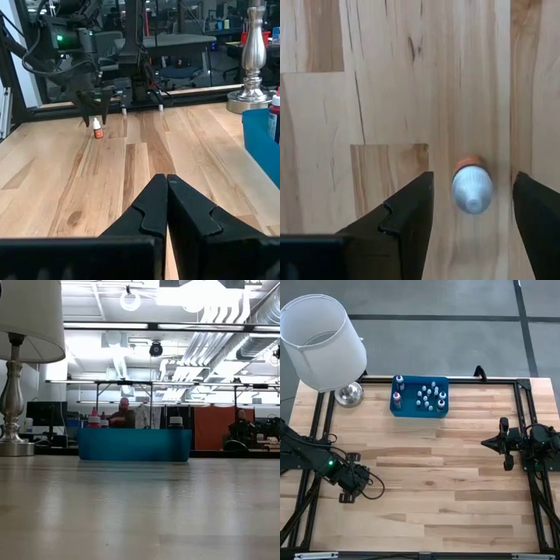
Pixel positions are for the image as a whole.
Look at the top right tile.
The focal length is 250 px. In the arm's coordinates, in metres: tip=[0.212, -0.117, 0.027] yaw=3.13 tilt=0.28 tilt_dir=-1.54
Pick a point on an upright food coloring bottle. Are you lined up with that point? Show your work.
Upright food coloring bottle: at (471, 185)
Spot straight below the gripper: (477, 186)
Offset right in the image ≈ -0.003 m
Offset up in the image ≈ 0.000 m
Image right, in the arm's axes = (cos(yaw), sin(yaw)) = (cos(3.13), sin(3.13)) = (-1.000, 0.012)
Image up, in the arm's axes = (-sin(yaw), cos(yaw)) = (-0.012, -1.000)
Move = offset right * image right + offset up * image up = -0.003 * (-1.000, 0.012) + 0.000 * (-0.012, -1.000) = (0.003, 0.000) m
Target = tip + move = (0.212, -0.117) + (0.003, 0.000) = (0.215, -0.117) m
Distance to move = sqrt(0.003^2 + 0.000^2) = 0.003 m
Lined up (within 0.02 m)? 0.003 < 0.02, so yes
